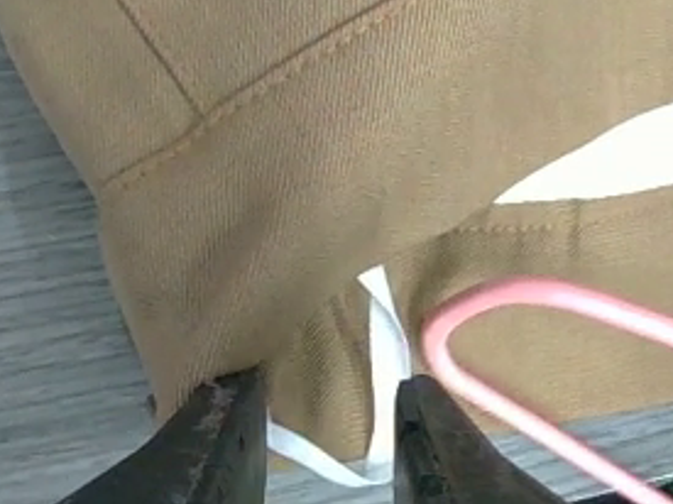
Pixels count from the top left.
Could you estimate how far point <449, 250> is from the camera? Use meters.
0.181 meters
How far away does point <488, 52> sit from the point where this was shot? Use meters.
0.157 meters
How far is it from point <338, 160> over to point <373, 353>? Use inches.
1.5 inches
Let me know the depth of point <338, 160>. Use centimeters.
15.1 centimeters
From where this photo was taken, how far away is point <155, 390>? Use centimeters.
15.9 centimeters
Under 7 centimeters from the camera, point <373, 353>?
no
